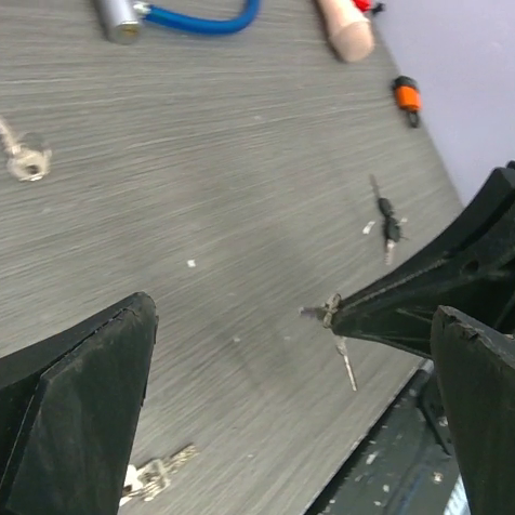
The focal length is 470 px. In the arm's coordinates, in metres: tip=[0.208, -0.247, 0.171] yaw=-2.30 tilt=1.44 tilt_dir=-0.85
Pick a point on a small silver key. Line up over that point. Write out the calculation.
Small silver key: pixel (27, 149)
Spot straight below the gripper: (91, 398)
Error right in the image ≈ -0.071 m
Error up in the image ≈ 0.129 m
Image right, in the arm's axes = (cos(yaw), sin(yaw)) = (cos(-2.30), sin(-2.30)) = (-0.666, -0.746)
Image up, in the arm's axes = (-sin(yaw), cos(yaw)) = (0.746, -0.666)
Move = error right · image right + error up · image up = -0.071 · (-0.666, -0.746) + 0.129 · (0.746, -0.666) = (0.144, -0.033) m
New position = tip + move = (0.208, -0.247) + (0.144, -0.033) = (0.352, -0.280) m
Distance to move = √(0.144² + (-0.033)²) = 0.148 m
Lined up already (within 0.02 m)? 0.148 ≥ 0.02, so no
